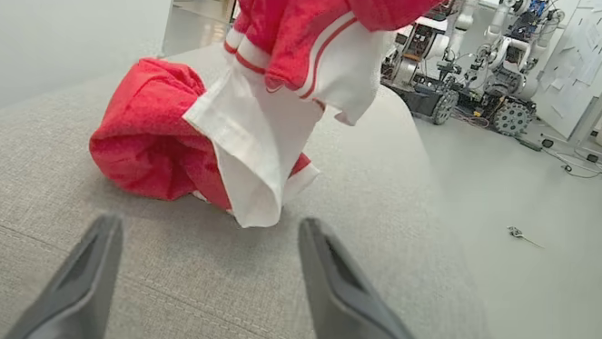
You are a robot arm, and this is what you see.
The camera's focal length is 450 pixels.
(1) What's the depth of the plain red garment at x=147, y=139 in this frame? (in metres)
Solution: 0.292m
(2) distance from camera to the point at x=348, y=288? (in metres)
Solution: 0.087m
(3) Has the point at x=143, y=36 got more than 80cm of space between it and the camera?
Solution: Yes
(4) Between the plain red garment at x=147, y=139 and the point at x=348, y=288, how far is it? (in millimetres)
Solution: 238mm
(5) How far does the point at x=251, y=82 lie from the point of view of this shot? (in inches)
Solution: 10.3in
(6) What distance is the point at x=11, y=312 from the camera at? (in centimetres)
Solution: 26.9cm
